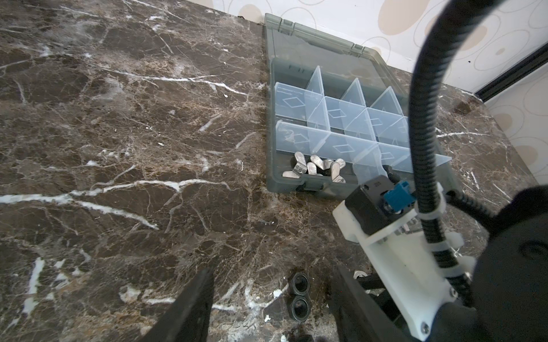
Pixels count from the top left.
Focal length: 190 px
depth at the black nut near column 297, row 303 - 202 mm
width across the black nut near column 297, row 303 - 24 mm
